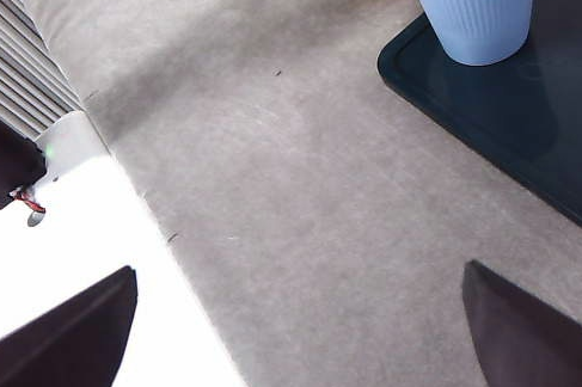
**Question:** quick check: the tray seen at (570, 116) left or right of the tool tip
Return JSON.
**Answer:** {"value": "right"}

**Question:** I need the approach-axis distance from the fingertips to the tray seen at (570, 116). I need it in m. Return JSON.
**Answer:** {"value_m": 0.193}

